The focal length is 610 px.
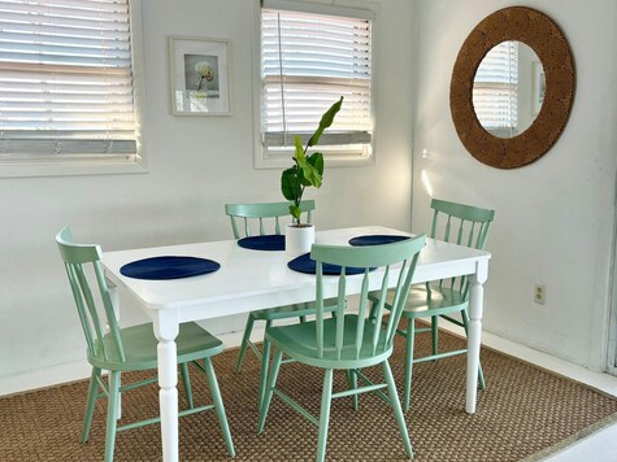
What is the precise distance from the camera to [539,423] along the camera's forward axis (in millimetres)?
2593

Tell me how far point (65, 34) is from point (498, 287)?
277 centimetres

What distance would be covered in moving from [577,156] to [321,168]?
1.48m

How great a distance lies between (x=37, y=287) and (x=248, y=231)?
114 cm

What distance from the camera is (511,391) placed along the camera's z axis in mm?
2918

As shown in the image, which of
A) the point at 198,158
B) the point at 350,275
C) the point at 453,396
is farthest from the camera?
the point at 198,158

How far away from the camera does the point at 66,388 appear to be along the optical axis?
3.02 m

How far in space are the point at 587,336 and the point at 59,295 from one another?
2771 mm

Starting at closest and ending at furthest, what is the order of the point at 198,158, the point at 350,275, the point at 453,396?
the point at 350,275
the point at 453,396
the point at 198,158

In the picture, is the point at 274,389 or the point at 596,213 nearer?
the point at 274,389

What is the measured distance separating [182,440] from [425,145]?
252 cm

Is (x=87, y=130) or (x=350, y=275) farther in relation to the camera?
(x=87, y=130)

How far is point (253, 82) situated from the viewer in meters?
3.60

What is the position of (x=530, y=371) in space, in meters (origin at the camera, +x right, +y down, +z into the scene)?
(1.15, 0.73, 3.14)

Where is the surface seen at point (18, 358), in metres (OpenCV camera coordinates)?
(-1.47, 0.65, 3.20)

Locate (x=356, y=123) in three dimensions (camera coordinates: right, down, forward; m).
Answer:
(0.32, -0.70, 4.01)

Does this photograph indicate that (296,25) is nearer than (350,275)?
No

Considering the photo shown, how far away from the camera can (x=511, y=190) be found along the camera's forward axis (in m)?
3.52

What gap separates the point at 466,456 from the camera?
2358 mm

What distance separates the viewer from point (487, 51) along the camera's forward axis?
3.56 m

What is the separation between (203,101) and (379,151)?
127cm

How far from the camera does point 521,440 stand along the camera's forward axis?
96.9 inches

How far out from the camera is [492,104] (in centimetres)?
356
